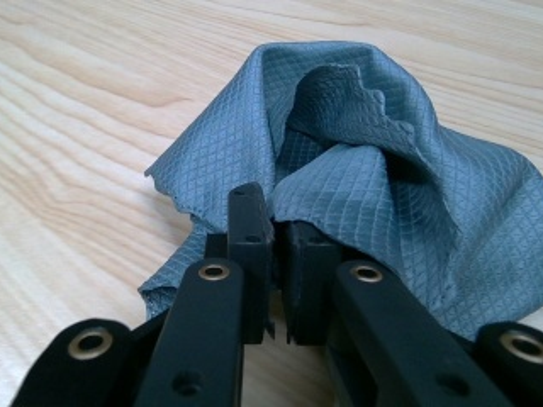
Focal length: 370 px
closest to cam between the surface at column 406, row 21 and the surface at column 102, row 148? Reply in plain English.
In the depth comparison of the surface at column 406, row 21 and the surface at column 102, row 148, the closer one is the surface at column 102, row 148.
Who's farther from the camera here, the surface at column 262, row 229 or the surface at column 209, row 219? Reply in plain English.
Comparing how far the surface at column 262, row 229 and the surface at column 209, row 219 are from the camera, the farther is the surface at column 209, row 219.
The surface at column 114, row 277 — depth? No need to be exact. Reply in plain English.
The depth at the surface at column 114, row 277 is 0.13 metres.
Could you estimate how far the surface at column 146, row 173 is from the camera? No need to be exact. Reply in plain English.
The estimated depth of the surface at column 146, row 173 from the camera is 0.14 metres.
